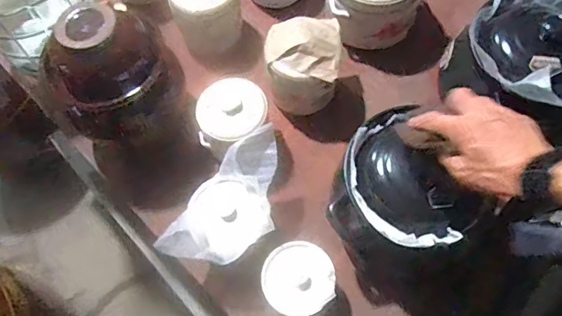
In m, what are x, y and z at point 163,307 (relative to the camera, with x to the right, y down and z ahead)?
(-0.275, 0.351, 1.194)

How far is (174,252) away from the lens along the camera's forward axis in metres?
0.66

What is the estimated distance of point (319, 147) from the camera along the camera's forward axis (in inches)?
31.38

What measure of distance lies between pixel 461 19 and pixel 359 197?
511 mm

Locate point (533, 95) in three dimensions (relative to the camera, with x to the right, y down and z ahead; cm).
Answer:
(32.9, -8.2, 62.2)

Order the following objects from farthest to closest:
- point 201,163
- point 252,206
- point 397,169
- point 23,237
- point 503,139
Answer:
point 23,237, point 201,163, point 252,206, point 397,169, point 503,139

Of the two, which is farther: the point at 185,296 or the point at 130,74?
the point at 185,296

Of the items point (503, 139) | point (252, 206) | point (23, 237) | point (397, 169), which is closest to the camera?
point (503, 139)

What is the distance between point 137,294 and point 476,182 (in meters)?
0.95

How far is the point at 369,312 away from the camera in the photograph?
69.2cm

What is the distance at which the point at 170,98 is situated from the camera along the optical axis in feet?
2.38

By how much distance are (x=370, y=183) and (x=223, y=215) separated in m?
0.20

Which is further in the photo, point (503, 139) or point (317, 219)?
point (317, 219)

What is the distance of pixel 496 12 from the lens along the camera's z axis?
2.255 ft

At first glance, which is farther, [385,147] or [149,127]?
[149,127]

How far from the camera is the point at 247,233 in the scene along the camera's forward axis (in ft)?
2.21

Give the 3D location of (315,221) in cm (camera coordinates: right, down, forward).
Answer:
(5.3, 9.5, 74.6)

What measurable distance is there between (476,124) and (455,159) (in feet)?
0.13

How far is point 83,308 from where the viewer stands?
4.109ft

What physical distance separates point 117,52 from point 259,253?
34.6 cm

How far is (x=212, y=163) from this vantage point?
2.545 feet

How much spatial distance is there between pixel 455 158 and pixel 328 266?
0.819 ft

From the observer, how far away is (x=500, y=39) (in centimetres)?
67.6
